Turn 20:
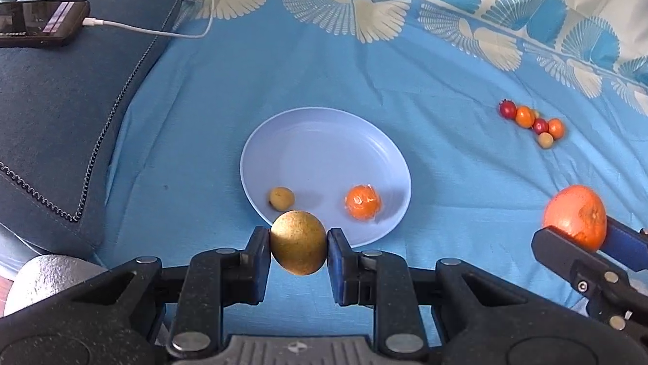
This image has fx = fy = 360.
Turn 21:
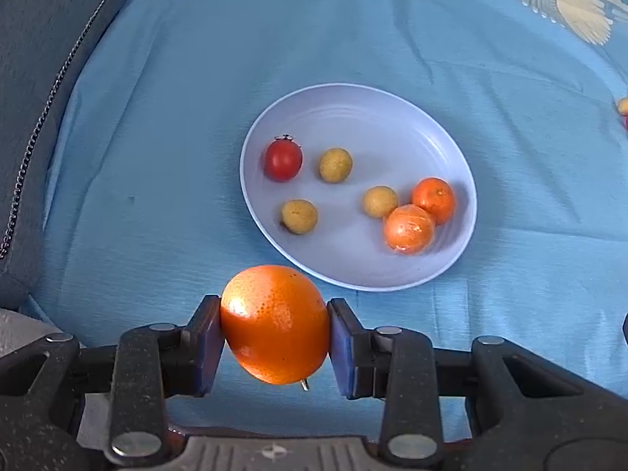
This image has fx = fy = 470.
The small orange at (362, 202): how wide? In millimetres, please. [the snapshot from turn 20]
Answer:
about 40 mm
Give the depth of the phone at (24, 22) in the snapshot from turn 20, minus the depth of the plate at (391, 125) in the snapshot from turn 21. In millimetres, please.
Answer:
-127 mm
